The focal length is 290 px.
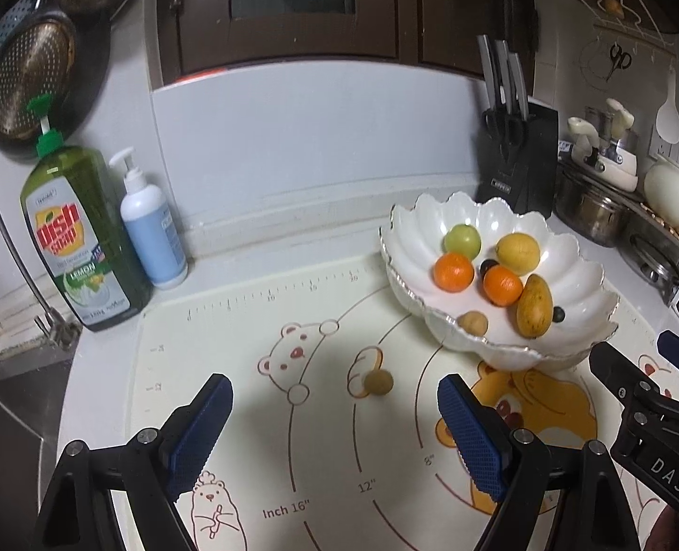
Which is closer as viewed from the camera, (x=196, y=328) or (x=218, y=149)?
(x=196, y=328)

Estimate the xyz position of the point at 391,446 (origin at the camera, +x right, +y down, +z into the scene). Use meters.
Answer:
(0.040, 0.127, 0.187)

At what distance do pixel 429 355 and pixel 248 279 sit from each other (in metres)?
0.228

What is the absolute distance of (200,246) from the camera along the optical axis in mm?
382

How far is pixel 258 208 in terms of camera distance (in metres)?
0.399

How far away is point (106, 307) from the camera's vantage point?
263 millimetres

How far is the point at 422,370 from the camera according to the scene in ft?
0.788

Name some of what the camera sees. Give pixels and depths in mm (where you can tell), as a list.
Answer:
- green dish-soap bottle (79,238)
- white scalloped bowl (409,223): 348 mm
- loose tan fruit (378,381): 218 mm
- white pump bottle (152,223): 279 mm
- bear-print mat (244,336): 275 mm

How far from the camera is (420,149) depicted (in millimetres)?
438

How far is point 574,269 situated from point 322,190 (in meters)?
0.375

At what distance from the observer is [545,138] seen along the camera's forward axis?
35.0cm

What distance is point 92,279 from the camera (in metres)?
0.237

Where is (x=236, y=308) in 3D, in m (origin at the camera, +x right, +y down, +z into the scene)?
(-0.115, 0.036, 0.307)

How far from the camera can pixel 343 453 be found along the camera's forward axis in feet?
0.604

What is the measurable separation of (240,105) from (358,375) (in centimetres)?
34.1

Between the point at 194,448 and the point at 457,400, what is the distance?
0.090m

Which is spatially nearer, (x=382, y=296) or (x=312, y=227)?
(x=382, y=296)

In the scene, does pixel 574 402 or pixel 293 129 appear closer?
pixel 574 402
